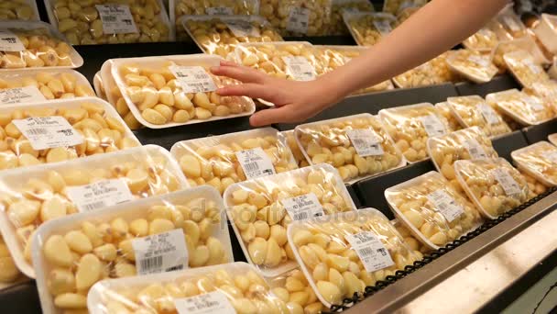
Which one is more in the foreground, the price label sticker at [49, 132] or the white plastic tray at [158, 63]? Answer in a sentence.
The closer one is the price label sticker.
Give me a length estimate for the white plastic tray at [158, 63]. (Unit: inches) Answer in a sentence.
I'd guess 7.1in.
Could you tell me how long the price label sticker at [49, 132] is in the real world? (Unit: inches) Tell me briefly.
Maybe 2.8in.
